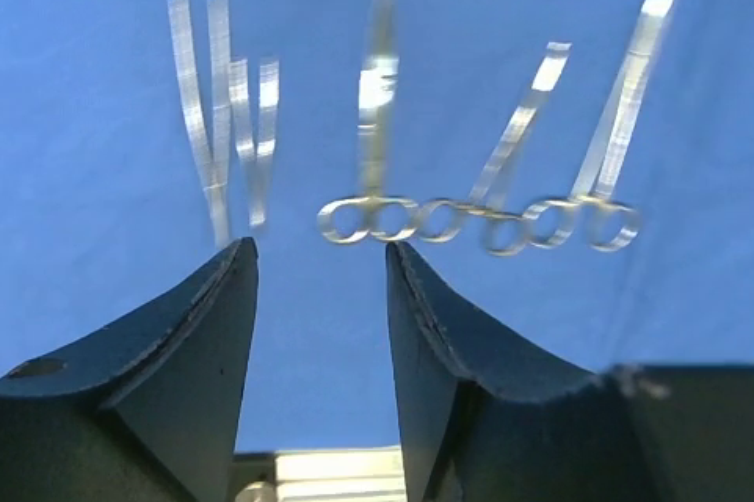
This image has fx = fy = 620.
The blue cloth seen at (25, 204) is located 22.9 centimeters from the end effector's fingertips.
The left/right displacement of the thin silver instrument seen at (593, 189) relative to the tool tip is 14.3 centimeters right.
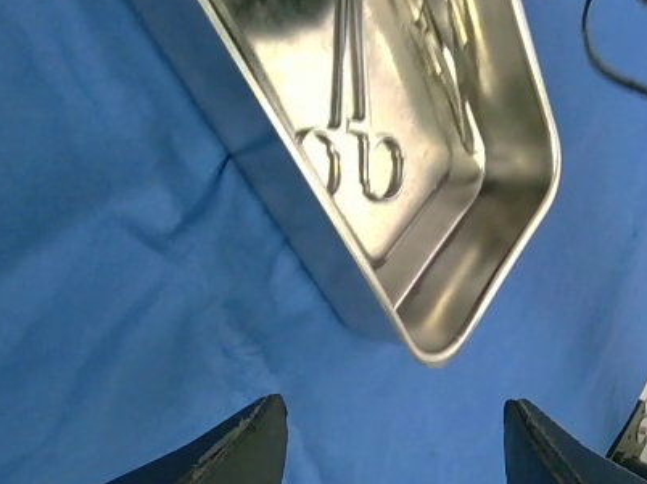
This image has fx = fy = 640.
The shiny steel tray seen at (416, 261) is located 19.2 centimeters from the end effector's fingertips.
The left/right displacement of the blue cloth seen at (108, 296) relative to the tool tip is 9.8 centimeters left.
